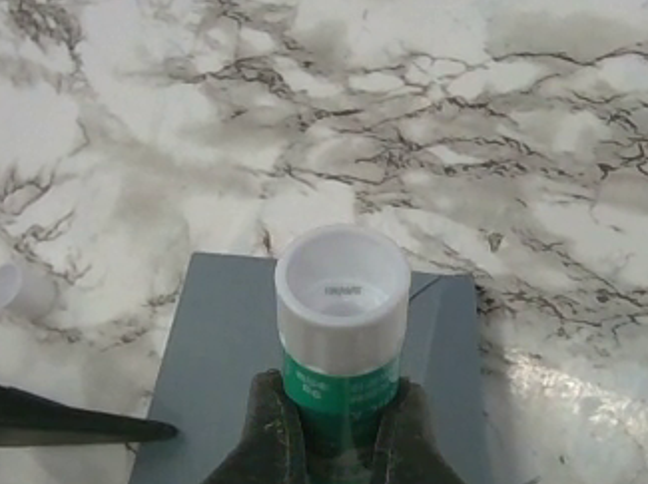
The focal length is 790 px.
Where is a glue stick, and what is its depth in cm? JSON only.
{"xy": [343, 279], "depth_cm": 11.1}
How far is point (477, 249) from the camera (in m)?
0.27
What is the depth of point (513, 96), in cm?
27.9
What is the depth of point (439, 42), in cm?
29.9
